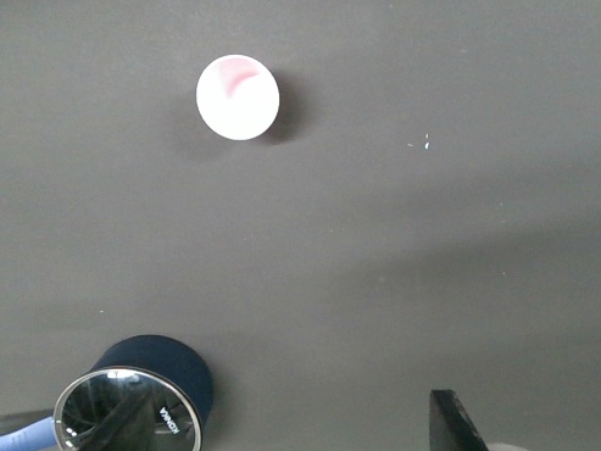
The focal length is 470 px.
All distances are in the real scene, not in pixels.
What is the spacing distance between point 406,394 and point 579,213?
1.018ft

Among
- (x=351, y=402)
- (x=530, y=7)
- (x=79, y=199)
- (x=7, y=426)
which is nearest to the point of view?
(x=530, y=7)

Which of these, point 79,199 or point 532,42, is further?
point 79,199

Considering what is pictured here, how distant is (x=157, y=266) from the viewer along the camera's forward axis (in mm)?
585

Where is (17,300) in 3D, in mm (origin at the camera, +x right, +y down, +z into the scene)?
(-359, 96, 610)

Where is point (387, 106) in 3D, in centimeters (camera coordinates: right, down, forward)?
(9.5, -12.9, 51.5)

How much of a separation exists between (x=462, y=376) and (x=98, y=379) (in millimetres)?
446

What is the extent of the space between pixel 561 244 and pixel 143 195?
0.49 meters

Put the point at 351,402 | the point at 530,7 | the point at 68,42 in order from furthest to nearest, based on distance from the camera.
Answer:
the point at 351,402, the point at 68,42, the point at 530,7

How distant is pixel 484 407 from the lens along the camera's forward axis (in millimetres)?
607

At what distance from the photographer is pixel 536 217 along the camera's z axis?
1.755ft

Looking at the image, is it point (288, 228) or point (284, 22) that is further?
point (288, 228)

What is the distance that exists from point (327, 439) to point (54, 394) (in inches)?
14.85

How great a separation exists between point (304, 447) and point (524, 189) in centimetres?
44.7

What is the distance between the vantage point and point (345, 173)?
53.8 cm

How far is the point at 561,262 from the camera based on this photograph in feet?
1.80

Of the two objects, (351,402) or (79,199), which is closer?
(79,199)

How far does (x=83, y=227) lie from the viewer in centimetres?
57.7

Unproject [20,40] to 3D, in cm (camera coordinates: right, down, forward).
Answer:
(-29.9, -19.7, 52.4)

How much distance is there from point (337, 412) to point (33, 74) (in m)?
0.55

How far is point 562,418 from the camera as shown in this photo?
60.5cm

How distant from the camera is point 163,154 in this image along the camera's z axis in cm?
54.7

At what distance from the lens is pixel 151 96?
1.740ft
